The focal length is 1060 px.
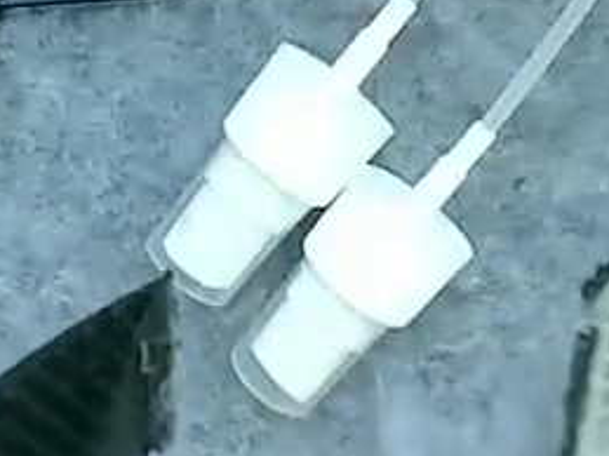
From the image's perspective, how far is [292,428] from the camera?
0.647 ft

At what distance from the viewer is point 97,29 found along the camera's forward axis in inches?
6.96

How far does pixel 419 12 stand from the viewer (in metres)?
0.175

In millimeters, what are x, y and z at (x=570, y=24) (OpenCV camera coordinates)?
(43, -33, 175)

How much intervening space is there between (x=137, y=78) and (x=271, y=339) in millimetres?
50

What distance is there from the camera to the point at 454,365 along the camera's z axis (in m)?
0.193

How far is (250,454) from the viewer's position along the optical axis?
199mm

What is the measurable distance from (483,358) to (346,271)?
0.037 metres

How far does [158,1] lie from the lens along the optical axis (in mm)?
175

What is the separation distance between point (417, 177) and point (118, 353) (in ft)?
0.263

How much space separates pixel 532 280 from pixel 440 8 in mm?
49

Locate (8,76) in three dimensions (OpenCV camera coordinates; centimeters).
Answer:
(-5.1, -2.6, 18.0)

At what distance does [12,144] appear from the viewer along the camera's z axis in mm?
183

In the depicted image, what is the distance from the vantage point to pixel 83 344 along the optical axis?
0.383 ft

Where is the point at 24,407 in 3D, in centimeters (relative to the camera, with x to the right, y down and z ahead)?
(-2.8, 1.8, 10.5)

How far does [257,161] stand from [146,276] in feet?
0.127

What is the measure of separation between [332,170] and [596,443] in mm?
74

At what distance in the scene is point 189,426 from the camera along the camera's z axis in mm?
198
